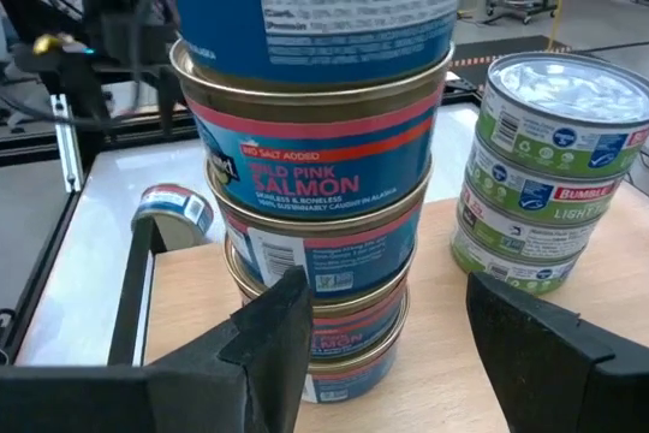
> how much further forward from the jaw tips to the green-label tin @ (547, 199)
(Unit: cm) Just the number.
9.3
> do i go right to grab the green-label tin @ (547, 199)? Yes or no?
Yes
